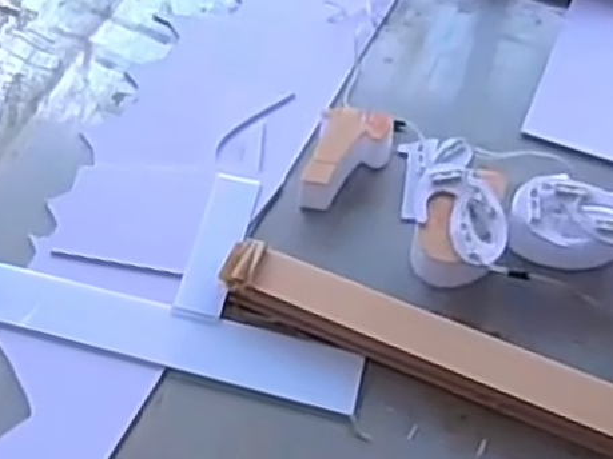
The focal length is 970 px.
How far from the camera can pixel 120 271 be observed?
800 millimetres

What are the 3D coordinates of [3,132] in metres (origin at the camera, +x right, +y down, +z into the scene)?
(-0.278, -0.088, 0.867)

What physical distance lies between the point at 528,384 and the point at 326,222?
21.3 centimetres

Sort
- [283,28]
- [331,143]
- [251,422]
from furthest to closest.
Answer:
[283,28], [331,143], [251,422]

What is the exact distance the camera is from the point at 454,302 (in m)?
0.81

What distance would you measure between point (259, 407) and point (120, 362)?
0.373ft

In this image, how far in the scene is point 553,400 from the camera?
730 mm

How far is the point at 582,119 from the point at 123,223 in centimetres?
41.5

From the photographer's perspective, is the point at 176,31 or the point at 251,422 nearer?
the point at 251,422

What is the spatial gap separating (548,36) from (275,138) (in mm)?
278

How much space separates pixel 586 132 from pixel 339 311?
0.29 meters

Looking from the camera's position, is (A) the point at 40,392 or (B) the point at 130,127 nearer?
(A) the point at 40,392

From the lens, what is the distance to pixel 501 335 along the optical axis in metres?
0.79

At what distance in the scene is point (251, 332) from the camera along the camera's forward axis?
76.8 cm

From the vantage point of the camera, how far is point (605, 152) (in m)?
0.88

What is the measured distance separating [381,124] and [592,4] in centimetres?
27.7

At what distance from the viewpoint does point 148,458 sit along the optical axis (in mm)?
707

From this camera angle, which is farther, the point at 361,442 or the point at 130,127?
the point at 130,127

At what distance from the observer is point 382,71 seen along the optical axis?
3.011ft

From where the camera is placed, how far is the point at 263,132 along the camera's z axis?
2.852 ft

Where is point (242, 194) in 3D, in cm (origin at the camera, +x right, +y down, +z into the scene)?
(-5.5, -3.0, 83.3)

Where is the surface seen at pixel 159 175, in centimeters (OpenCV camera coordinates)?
(-12.8, -4.7, 84.3)

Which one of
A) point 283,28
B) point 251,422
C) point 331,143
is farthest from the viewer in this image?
point 283,28
